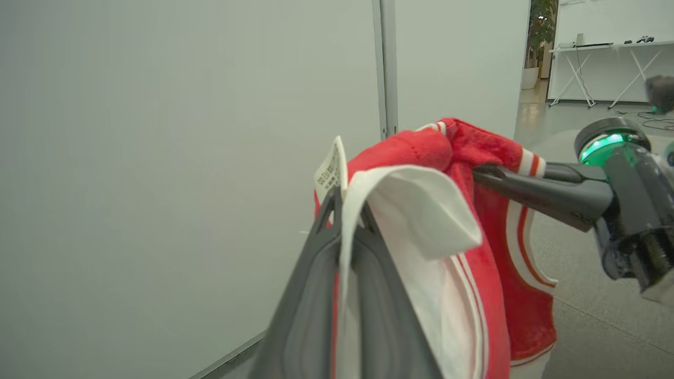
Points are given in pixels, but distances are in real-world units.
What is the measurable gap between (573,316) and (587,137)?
0.311 m

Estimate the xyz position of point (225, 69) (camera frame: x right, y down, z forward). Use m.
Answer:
(-0.205, -0.200, 0.459)

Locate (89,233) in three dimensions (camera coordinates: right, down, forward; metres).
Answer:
(-0.406, 0.090, 0.395)

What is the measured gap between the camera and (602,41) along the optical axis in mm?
2769

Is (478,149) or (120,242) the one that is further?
(120,242)

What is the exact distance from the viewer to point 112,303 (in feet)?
1.429

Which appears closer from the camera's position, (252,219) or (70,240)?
(70,240)

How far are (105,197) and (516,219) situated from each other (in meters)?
0.545

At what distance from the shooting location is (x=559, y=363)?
0.348 metres

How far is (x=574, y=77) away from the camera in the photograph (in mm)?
3137

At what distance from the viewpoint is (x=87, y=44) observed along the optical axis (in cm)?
33.5

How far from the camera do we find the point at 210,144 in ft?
1.567

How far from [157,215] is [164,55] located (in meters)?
0.275

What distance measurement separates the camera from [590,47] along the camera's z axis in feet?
9.364

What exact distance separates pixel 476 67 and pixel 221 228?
106.1 centimetres

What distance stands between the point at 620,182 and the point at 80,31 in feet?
1.917

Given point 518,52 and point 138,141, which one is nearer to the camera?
point 138,141

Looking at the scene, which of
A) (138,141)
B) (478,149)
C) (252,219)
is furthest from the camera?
(252,219)

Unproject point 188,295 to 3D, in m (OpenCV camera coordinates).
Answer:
(-0.312, 0.242, 0.517)

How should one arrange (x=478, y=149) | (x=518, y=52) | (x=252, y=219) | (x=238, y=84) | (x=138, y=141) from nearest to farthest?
(x=478, y=149) < (x=138, y=141) < (x=238, y=84) < (x=252, y=219) < (x=518, y=52)

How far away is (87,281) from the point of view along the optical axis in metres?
0.405

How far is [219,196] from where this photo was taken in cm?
51.3

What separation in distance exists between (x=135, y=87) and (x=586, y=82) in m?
4.482
